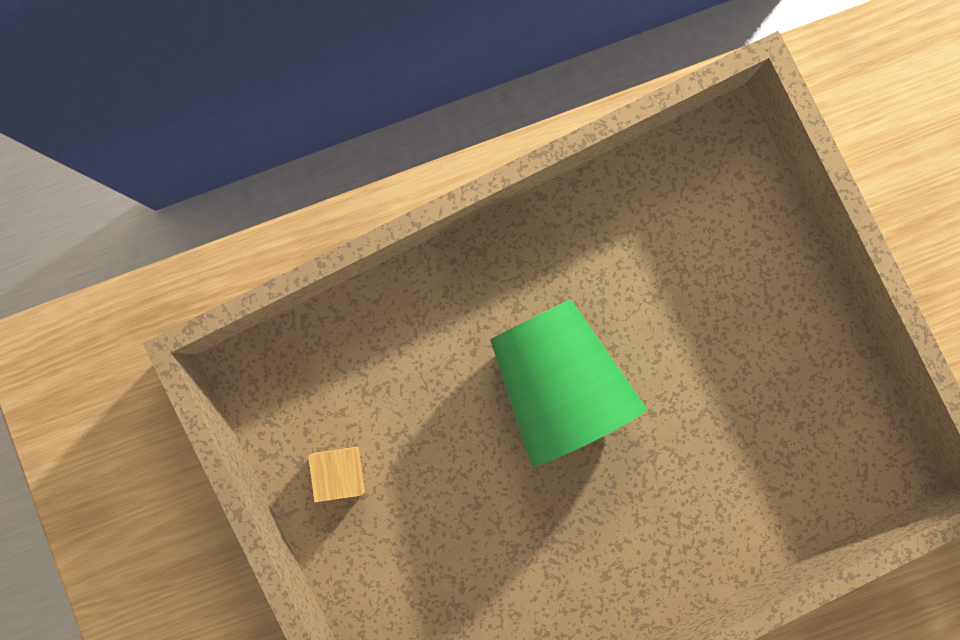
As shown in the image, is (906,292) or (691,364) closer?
(906,292)

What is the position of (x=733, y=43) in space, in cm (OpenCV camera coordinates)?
(30.4, -33.2, 167.8)

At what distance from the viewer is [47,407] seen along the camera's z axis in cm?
85.8

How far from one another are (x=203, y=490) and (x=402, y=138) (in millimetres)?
881

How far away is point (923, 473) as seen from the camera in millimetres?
855

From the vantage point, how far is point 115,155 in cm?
133.4

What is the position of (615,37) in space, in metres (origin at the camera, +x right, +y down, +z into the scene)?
(0.160, -0.333, 1.649)

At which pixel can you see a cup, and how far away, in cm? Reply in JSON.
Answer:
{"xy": [562, 383], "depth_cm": 78.6}

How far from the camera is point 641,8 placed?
1543mm

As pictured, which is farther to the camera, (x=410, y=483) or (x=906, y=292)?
(x=410, y=483)

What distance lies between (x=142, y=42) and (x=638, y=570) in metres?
0.528

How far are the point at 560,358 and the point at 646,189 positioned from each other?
137 mm

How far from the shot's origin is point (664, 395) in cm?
85.6

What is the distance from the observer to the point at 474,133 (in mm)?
1673

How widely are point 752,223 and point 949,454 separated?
180 millimetres

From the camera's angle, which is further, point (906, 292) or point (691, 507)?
point (691, 507)

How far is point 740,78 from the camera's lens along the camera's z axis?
2.703 ft

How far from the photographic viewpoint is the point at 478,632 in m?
0.851
